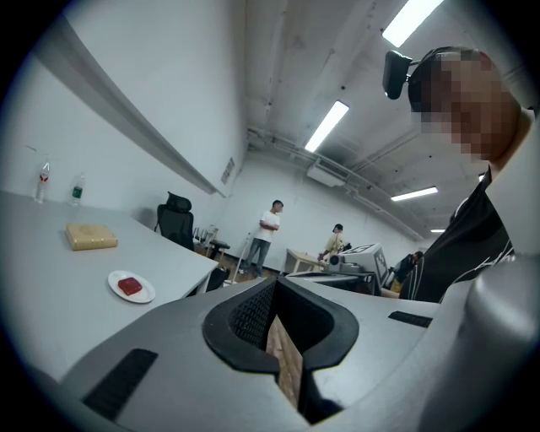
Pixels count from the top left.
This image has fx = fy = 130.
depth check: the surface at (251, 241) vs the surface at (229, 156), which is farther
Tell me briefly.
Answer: The surface at (251, 241), by depth.
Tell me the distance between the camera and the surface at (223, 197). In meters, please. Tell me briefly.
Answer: Around 3.10 meters.
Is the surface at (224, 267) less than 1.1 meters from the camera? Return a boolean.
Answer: False
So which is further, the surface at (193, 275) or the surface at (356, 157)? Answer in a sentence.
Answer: The surface at (356, 157), it's more distant.
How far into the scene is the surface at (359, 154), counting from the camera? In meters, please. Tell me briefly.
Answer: Depth: 2.43 meters.
